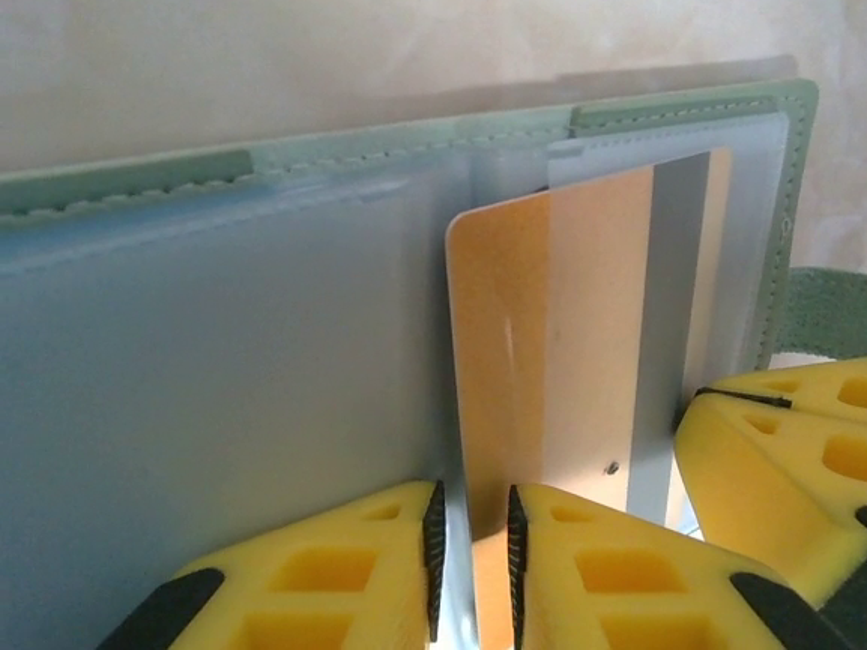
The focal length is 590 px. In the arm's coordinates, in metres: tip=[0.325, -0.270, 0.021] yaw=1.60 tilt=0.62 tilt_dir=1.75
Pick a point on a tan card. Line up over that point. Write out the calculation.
Tan card: pixel (556, 350)
Spot straight below the gripper: (475, 510)
Offset right in the image ≈ 0.013 m
Offset up in the image ≈ 0.026 m
Image right, in the arm's axes = (cos(yaw), sin(yaw)) = (cos(1.60), sin(1.60)) = (-0.029, 1.000)
Image up, in the arm's axes = (-sin(yaw), cos(yaw)) = (-1.000, -0.029)
Move = offset right * image right + offset up * image up = 0.013 * (-0.029, 1.000) + 0.026 * (-1.000, -0.029) = (-0.026, 0.012) m
Goal = tip + move = (0.325, -0.270) + (-0.026, 0.012) = (0.299, -0.258) m
Distance to move = sqrt((-0.026)^2 + 0.012^2) = 0.029 m
Lined up before moving (within 0.02 m)? 0.029 >= 0.02, so no
